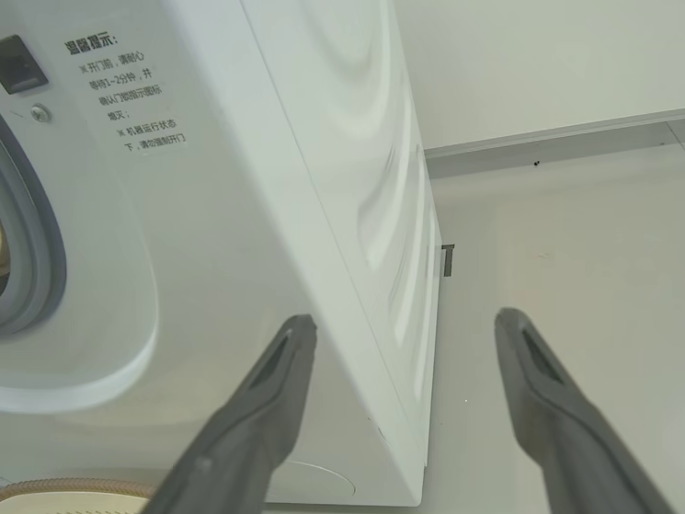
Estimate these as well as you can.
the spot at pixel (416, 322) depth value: 51.0cm
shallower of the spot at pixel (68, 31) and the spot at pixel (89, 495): the spot at pixel (68, 31)
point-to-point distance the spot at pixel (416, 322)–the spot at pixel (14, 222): 36.2cm
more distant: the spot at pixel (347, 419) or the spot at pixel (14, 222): the spot at pixel (347, 419)
